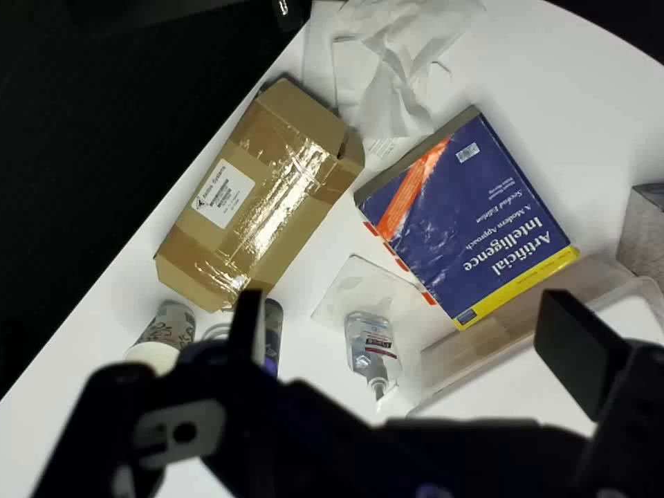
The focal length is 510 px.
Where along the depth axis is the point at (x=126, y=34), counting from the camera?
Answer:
1.28 meters
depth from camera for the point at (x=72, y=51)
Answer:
1.29 meters
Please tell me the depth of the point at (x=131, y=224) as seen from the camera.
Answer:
1.51 meters
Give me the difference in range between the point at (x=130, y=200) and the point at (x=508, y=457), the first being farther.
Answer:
1.39 meters
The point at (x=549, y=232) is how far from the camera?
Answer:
0.66 meters
